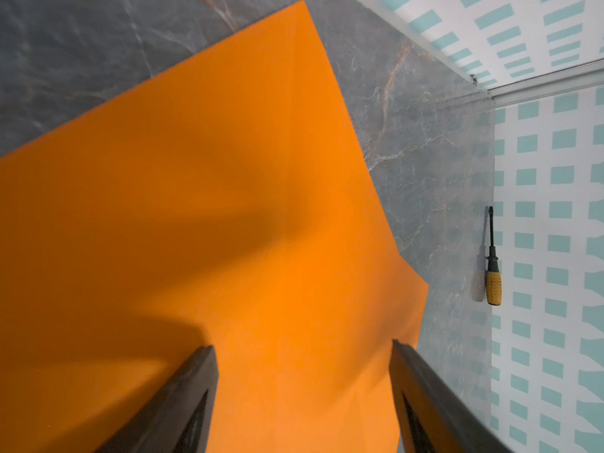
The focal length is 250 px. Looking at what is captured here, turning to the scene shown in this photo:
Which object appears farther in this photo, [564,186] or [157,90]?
[564,186]

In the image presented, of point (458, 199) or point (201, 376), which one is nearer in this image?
point (201, 376)

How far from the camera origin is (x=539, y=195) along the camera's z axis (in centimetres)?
50.0

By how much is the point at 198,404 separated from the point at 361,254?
0.388 ft

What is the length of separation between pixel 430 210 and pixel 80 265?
0.889ft

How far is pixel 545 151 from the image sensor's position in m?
0.483

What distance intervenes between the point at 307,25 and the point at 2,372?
0.534ft

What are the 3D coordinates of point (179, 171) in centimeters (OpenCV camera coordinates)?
(-4.3, -1.8, 8.7)

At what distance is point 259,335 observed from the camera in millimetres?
115

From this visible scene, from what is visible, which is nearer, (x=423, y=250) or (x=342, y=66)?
(x=342, y=66)

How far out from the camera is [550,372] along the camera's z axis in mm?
528

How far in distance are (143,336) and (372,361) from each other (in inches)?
6.17

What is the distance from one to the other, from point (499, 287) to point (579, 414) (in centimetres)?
32.1

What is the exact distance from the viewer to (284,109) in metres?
0.117

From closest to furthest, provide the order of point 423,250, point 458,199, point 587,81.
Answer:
point 423,250 → point 458,199 → point 587,81

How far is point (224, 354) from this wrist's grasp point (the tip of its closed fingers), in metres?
0.032

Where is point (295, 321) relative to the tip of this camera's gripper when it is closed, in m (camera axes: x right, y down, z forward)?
(-0.002, -0.003, 0.033)

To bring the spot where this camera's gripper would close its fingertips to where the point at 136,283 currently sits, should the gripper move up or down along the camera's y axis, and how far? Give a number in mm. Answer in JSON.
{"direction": "up", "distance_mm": 31}

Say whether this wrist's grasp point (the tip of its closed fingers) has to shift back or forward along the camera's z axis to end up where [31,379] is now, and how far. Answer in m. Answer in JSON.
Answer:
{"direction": "back", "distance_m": 0.031}

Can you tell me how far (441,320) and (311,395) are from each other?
22.2cm

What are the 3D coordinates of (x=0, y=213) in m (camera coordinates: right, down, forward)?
(-0.073, -0.003, 0.060)

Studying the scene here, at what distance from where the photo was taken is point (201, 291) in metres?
0.095

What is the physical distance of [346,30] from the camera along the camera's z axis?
0.493ft

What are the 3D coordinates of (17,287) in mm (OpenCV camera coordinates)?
(-71, 14, 63)

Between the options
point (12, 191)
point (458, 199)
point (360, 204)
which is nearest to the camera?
point (12, 191)

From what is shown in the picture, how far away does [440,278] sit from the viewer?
28.9cm

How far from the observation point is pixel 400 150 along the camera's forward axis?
8.12 inches
